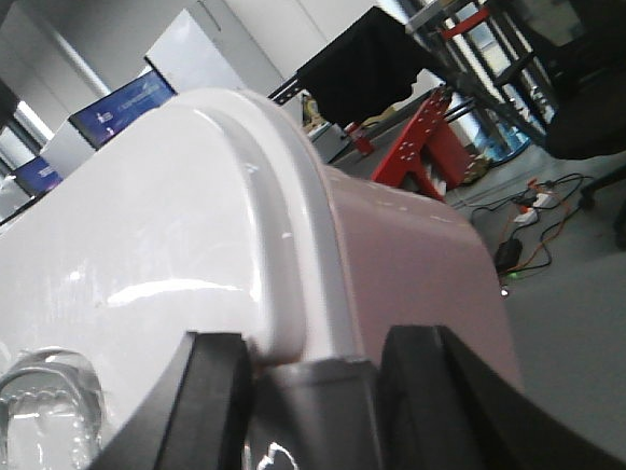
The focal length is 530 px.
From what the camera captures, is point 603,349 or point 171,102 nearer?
point 171,102

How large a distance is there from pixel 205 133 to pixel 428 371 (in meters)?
0.107

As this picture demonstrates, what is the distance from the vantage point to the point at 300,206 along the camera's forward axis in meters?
0.147

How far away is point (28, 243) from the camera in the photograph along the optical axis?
0.695 ft

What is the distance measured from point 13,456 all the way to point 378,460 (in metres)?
0.155

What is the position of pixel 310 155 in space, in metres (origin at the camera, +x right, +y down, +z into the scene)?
(-0.001, -0.024, 0.162)

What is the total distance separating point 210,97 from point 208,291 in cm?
8.4

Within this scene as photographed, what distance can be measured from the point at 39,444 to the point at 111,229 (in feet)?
0.244

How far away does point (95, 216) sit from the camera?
185mm

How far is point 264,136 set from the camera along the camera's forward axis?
0.539ft

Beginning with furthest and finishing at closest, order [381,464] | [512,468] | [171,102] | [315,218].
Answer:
[171,102] → [315,218] → [381,464] → [512,468]

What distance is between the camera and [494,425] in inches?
3.02

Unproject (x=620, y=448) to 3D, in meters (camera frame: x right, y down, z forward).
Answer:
(0.263, 0.184, 0.469)

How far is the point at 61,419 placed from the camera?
165mm

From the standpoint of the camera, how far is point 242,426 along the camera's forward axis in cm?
9.4

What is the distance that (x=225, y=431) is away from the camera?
0.079 meters

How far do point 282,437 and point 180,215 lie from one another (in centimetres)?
8.1

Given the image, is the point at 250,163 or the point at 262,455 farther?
the point at 250,163

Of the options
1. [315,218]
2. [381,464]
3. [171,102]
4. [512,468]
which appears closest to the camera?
[512,468]

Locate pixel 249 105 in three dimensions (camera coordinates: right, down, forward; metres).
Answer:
(-0.021, -0.044, 0.179)

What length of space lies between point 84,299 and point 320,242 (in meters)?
0.085

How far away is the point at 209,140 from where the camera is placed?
0.165m

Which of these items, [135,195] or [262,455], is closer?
[262,455]
